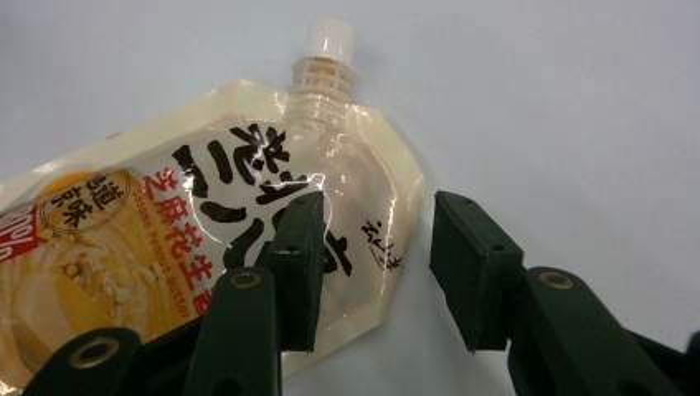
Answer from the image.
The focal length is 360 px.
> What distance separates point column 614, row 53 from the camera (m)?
About 0.149 m
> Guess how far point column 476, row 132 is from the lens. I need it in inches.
About 5.3 in
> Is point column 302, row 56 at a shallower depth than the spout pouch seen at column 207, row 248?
No
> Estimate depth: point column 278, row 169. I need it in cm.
About 11.7 cm
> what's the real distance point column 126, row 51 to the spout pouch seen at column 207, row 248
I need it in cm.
About 9.8 cm
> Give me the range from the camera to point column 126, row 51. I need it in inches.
About 5.7 in
